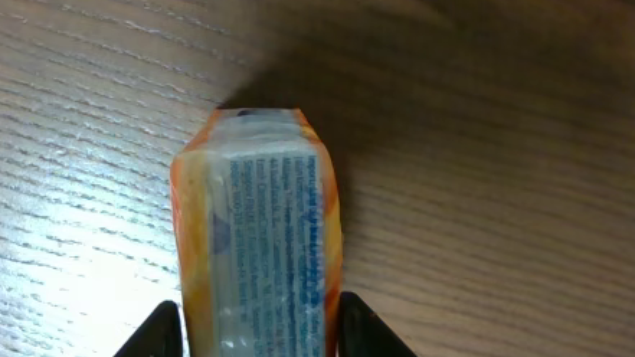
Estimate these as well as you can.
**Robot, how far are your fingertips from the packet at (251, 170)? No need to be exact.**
4cm

